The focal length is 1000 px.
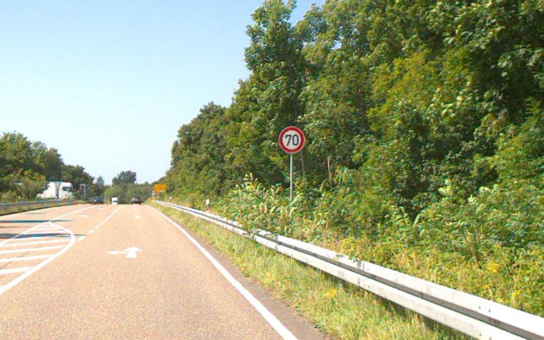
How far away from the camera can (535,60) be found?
21596 millimetres

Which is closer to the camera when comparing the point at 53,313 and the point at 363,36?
the point at 53,313

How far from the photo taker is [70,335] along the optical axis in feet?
35.0

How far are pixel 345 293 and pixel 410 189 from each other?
483 inches

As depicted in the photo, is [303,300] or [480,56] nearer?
[303,300]

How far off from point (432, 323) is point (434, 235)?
9901 mm

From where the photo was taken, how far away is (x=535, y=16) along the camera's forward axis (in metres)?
21.6

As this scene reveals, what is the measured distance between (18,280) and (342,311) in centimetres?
832

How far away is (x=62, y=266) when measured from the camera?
20.7 meters

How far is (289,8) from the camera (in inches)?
1663

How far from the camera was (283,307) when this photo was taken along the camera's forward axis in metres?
13.7

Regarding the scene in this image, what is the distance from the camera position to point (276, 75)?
138ft

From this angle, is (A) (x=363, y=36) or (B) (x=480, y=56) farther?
(A) (x=363, y=36)

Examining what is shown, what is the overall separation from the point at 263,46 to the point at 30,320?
31808 millimetres

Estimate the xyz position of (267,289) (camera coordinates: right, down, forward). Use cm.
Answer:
(-8, 185, 1627)

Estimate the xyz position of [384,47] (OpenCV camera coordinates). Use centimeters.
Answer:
(464, -489, 4291)

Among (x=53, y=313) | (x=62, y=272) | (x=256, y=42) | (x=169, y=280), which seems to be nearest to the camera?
(x=53, y=313)

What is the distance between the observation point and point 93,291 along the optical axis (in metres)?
15.6

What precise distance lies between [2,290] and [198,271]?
5512mm

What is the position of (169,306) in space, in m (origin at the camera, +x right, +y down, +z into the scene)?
(-1.42, 1.81, 13.82)

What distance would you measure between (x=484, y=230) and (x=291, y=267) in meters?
2.94

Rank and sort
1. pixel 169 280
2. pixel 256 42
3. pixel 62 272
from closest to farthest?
pixel 169 280, pixel 62 272, pixel 256 42

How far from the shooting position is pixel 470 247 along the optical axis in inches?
600
